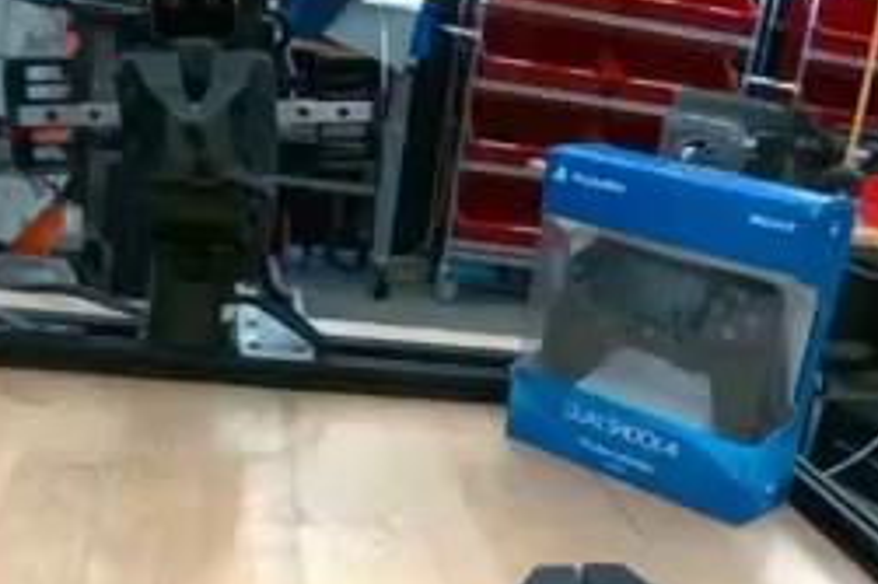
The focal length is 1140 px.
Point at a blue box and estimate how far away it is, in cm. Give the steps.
Location: (694, 253)
Edges: (639, 483), (706, 169)
Apparent size = sqrt((706 - 639)**2 + (483 - 169)**2) = 321 px
True size ~ 17.7 cm
Depth = focal length * true size / apparent size = 1140 * 17.7 / 321 = 62.9 cm
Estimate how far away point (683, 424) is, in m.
0.63
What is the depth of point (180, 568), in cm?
48.8
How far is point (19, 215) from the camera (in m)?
2.37
